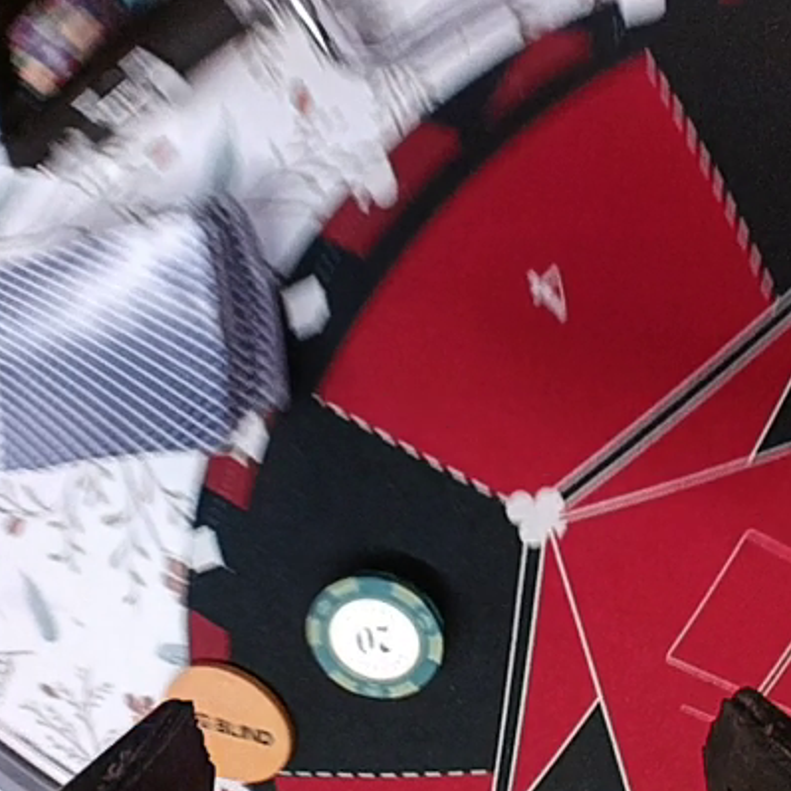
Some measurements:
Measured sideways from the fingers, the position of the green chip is 2 cm left.
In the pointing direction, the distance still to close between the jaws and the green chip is 8 cm.
